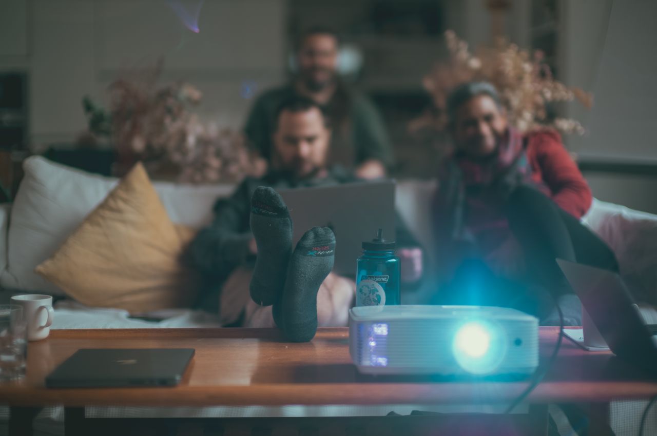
Q1. The mustard yellow pillow — how wide is it in reality?
A1. 0.46 m

Q2. Who's farther from the camera here, the black power cable at <546, 367> or the dried flower arrangement at <168, 132>?
A2. The dried flower arrangement

Q3. How long is the dried flower arrangement at <168, 132> at its longest point?
A3. 0.70 m

Q4. Please determine how far apart the black power cable at <546, 367> and the mustard yellow pillow at <124, 253> are.
A4. 1.44 m

